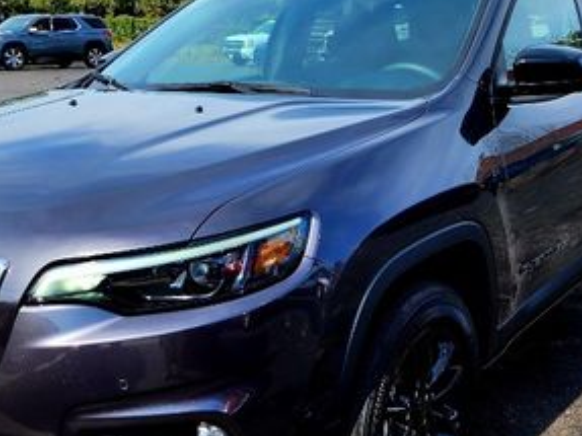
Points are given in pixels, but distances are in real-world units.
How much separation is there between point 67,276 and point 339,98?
1257mm

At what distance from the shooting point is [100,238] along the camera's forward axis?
6.88 feet

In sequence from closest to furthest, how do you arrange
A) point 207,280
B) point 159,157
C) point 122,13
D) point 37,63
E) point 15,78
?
1. point 207,280
2. point 159,157
3. point 15,78
4. point 37,63
5. point 122,13

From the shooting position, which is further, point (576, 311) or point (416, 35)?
point (576, 311)

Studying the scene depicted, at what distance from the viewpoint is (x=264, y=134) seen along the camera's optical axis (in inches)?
103

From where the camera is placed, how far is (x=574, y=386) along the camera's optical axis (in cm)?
401

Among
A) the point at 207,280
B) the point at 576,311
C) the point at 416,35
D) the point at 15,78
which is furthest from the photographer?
the point at 15,78

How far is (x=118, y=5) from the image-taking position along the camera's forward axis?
56.7m

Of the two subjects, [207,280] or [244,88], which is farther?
[244,88]

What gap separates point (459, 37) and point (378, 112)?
57cm

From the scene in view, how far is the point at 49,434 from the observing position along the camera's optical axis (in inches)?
82.6

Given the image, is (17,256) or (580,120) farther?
(580,120)

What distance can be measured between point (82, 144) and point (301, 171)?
69 cm

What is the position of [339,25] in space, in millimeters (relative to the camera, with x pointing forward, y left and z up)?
(3481, -183, 707)

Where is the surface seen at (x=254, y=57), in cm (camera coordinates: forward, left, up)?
(354, 13, 60)

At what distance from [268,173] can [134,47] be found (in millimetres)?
1969

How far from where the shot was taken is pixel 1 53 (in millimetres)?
27238

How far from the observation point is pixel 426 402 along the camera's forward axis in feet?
9.03

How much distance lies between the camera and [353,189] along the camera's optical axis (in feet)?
7.81

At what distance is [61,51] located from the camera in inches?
1085

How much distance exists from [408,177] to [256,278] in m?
0.64

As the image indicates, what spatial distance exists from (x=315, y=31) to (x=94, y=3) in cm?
5582

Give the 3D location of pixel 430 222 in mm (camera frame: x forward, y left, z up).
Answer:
(2599, -395, -12)
